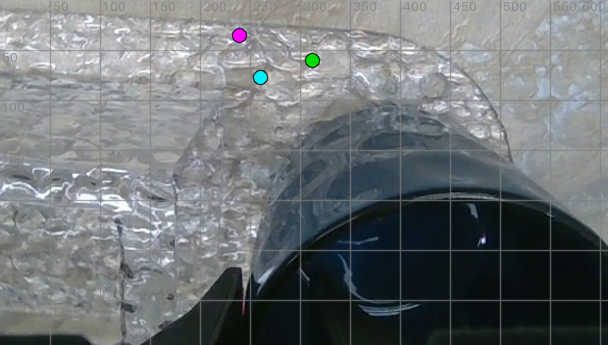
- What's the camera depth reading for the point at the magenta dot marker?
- Judging by eye, the point at the magenta dot marker is 18.9 cm from the camera.
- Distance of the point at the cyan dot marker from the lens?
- The point at the cyan dot marker lies at roughly 19.4 cm from the camera.
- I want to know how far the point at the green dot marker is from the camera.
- The point at the green dot marker appears at a camera distance of 19.3 cm.
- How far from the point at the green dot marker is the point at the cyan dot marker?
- The vector from the point at the cyan dot marker to the point at the green dot marker has a length of 1.8 cm.
